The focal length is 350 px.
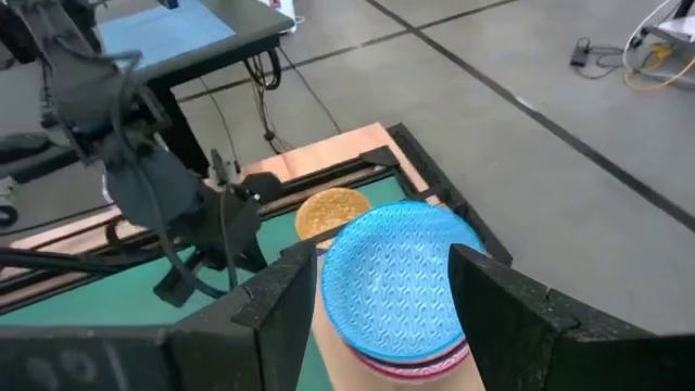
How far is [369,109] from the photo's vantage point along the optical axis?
2.235 m

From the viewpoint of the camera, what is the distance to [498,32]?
2.750m

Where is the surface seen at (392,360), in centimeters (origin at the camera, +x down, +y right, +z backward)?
(10.3, 2.7, -22.3)

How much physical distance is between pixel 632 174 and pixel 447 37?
1.696 m

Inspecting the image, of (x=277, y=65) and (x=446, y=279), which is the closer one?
(x=446, y=279)

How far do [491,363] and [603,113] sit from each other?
240.8 centimetres

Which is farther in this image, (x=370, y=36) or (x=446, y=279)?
(x=370, y=36)

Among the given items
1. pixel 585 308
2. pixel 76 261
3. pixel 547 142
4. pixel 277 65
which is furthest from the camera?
pixel 547 142

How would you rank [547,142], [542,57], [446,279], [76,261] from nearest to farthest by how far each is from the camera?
[446,279]
[76,261]
[547,142]
[542,57]

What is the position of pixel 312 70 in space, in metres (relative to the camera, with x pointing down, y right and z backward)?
(-0.954, -0.282, -2.642)

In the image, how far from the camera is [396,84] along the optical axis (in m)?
2.397

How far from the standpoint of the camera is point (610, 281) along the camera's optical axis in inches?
52.04

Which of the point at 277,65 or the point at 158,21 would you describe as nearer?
the point at 158,21

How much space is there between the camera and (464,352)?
9.25 inches

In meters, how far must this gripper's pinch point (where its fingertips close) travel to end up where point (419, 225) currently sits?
0.174

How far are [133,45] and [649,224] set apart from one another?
195.9 centimetres

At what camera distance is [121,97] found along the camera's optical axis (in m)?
0.302

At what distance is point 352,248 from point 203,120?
229.6 centimetres

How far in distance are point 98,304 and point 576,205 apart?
175.1 cm

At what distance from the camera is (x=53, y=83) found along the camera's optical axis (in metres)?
0.298

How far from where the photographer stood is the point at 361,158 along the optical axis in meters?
0.696

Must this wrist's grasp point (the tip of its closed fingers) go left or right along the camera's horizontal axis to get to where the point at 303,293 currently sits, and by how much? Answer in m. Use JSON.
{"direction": "left", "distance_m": 0.023}

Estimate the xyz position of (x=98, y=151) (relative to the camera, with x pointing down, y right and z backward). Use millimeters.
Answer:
(-39, -216, -300)

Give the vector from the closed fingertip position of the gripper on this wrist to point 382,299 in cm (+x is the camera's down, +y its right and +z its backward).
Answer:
(6.1, 1.5, -16.5)

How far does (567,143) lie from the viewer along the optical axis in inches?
72.39

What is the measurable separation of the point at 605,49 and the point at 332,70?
1909 millimetres

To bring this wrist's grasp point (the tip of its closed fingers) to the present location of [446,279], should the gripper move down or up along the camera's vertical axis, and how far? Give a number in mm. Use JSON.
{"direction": "down", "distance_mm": 44}
